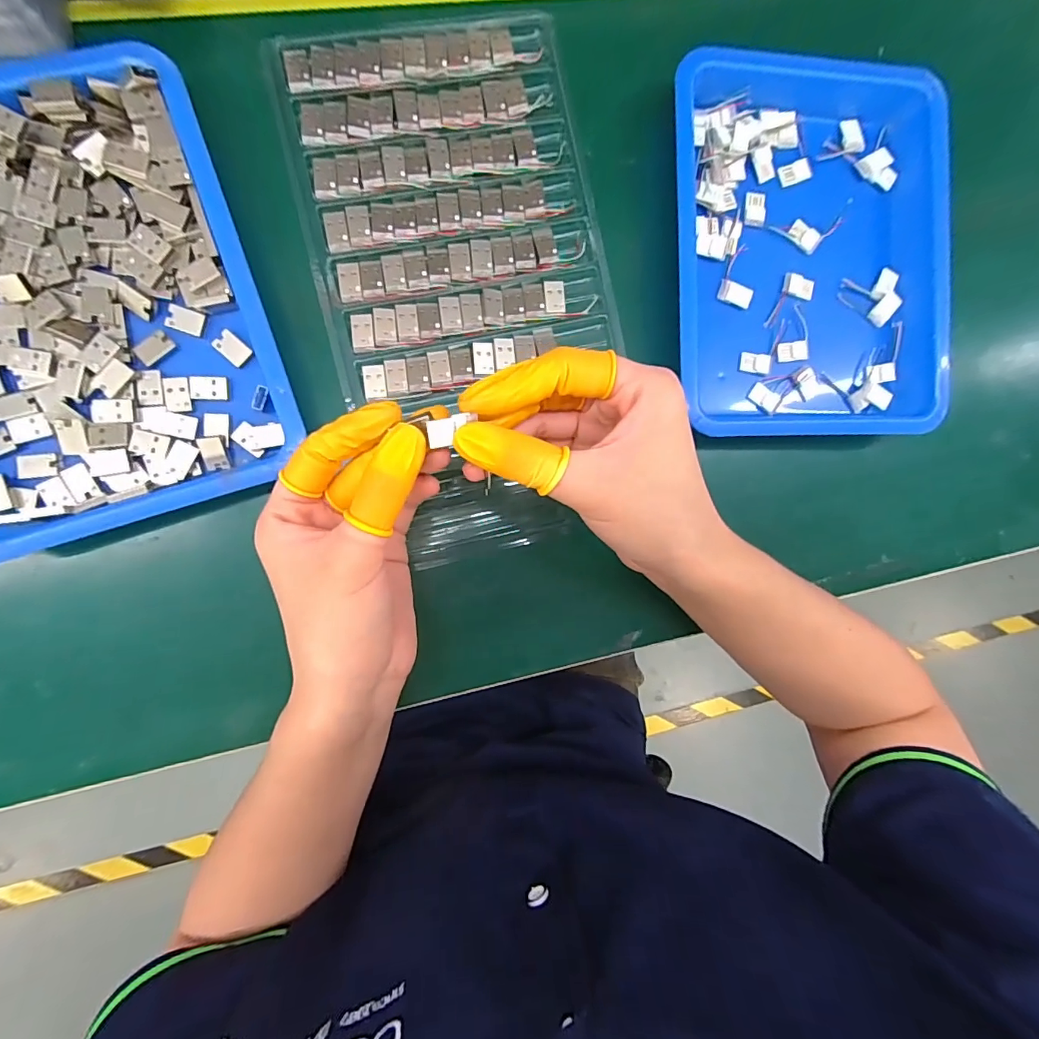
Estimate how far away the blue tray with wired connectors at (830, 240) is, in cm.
28.8
